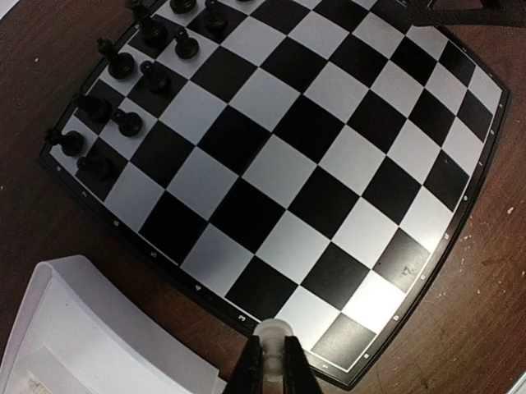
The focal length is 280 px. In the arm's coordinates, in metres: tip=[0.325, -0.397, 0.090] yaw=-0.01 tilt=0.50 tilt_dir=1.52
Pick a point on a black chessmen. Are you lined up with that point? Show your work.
Black chessmen: at (121, 66)
Spot straight below the gripper: (273, 348)
Error right in the image: about -0.099 m
Error up in the image: about 0.148 m
Image right, in the arm's axes = (cos(yaw), sin(yaw)) = (cos(-0.01), sin(-0.01)) = (1.000, -0.010)
Image up, in the arm's axes = (-sin(yaw), cos(yaw)) = (0.010, 1.000)
Move = error right * image right + error up * image up = -0.099 * (1.000, -0.010) + 0.148 * (0.010, 1.000) = (-0.098, 0.149) m
New position = tip + move = (0.325, -0.397) + (-0.098, 0.149) = (0.227, -0.248) m
Length of the move = sqrt((-0.098)^2 + 0.149^2) = 0.178 m
Lined up (within 0.02 m)? 0.178 >= 0.02, so no
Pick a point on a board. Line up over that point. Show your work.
Board: at (298, 185)
Spot straight below the gripper: (273, 348)
Error right in the image: about 0.015 m
Error up in the image: about 0.069 m
Image right, in the arm's axes = (cos(yaw), sin(yaw)) = (cos(-0.01), sin(-0.01)) = (1.000, -0.010)
Image up, in the arm's axes = (-sin(yaw), cos(yaw)) = (0.010, 1.000)
Move = error right * image right + error up * image up = 0.015 * (1.000, -0.010) + 0.069 * (0.010, 1.000) = (0.016, 0.069) m
New position = tip + move = (0.325, -0.397) + (0.016, 0.069) = (0.341, -0.328) m
Length of the move = sqrt(0.016^2 + 0.069^2) = 0.071 m
Lined up before moving (within 0.02 m)? 0.071 >= 0.02, so no
